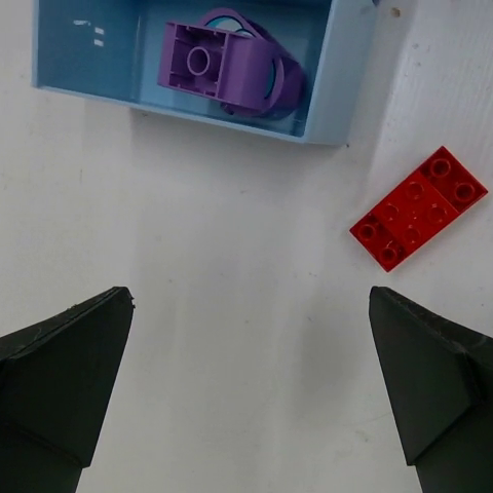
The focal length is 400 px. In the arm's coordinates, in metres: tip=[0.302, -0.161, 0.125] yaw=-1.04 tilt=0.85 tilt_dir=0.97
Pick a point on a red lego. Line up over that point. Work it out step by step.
Red lego: at (441, 189)
Spot straight below the gripper: (331, 254)
Error right in the image: about 0.061 m
Error up in the image: about 0.039 m
Image right, in the arm's axes = (cos(yaw), sin(yaw)) = (cos(-1.04), sin(-1.04)) = (0.506, -0.862)
Image up, in the arm's axes = (-sin(yaw), cos(yaw)) = (0.862, 0.506)
Move = error right * image right + error up * image up = 0.061 * (0.506, -0.862) + 0.039 * (0.862, 0.506) = (0.064, -0.033) m
Target = tip + move = (0.302, -0.161) + (0.064, -0.033) = (0.366, -0.194) m
Length of the move = sqrt(0.064^2 + (-0.033)^2) = 0.072 m
Lined up already (within 0.02 m)? 0.072 >= 0.02, so no
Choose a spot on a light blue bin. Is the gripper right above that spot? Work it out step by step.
Light blue bin: at (97, 46)
Spot straight below the gripper: (331, 254)
Error right in the image: about -0.137 m
Error up in the image: about 0.129 m
Image right, in the arm's axes = (cos(yaw), sin(yaw)) = (cos(-1.04), sin(-1.04)) = (0.506, -0.862)
Image up, in the arm's axes = (-sin(yaw), cos(yaw)) = (0.862, 0.506)
Move = error right * image right + error up * image up = -0.137 * (0.506, -0.862) + 0.129 * (0.862, 0.506) = (0.042, 0.183) m
Target = tip + move = (0.302, -0.161) + (0.042, 0.183) = (0.344, 0.022) m
Length of the move = sqrt(0.042^2 + 0.183^2) = 0.188 m
Lined up (within 0.02 m)? 0.188 >= 0.02, so no
